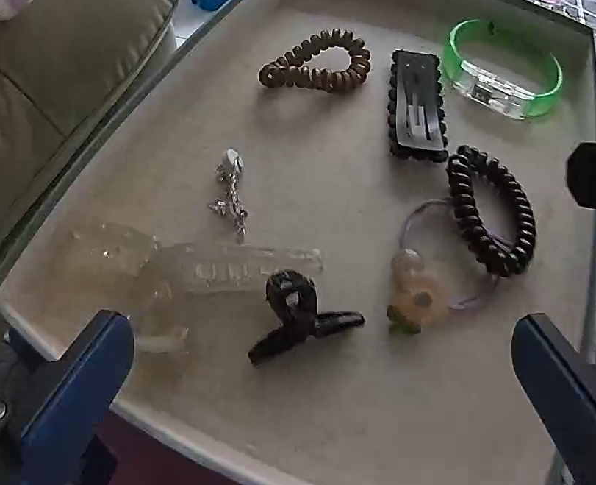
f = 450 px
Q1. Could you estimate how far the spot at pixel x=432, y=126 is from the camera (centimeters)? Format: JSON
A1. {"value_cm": 21.0}

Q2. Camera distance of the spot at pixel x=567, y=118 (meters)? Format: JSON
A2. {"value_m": 0.226}

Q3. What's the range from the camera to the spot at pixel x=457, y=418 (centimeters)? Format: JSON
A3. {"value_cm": 15.6}

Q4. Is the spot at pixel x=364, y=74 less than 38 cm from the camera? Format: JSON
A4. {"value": true}

